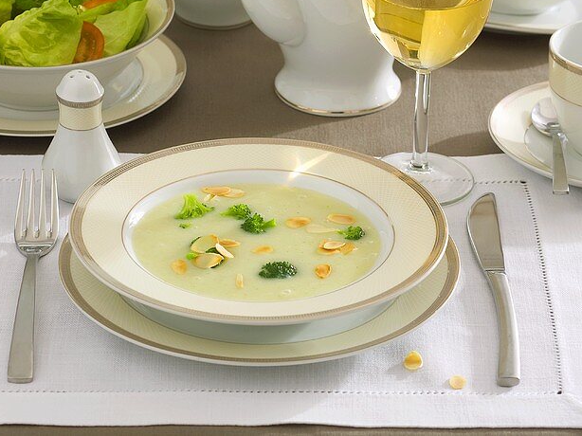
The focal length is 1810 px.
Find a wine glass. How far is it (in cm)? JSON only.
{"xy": [427, 7], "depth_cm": 108.5}
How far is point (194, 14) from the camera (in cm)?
138.4
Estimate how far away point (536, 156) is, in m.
1.168
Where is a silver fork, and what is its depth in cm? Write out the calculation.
Location: (32, 249)
Edge pixels: (18, 381), (43, 171)
Apparent span = √((43 − 18)² + (381 − 171)²) = 211 px
Actual span ≈ 12.5 cm
Distance = focal length × actual span / apparent span = 1810 × 12.5 / 211 = 107.2 cm
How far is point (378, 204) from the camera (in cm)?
105.5
